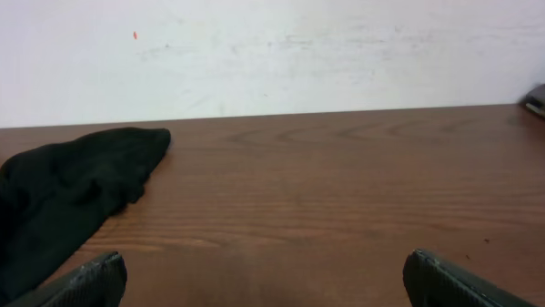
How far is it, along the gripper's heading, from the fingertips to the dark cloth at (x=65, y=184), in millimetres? Roughly 254 mm ahead of the tips.
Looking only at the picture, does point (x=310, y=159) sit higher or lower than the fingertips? In the picture, point (x=310, y=159) appears higher than the fingertips.
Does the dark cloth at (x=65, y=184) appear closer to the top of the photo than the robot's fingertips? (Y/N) Y.
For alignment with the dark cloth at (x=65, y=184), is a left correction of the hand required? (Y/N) Y.
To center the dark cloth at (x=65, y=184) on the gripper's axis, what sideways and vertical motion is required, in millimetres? Move 259 mm to the left and 122 mm down.
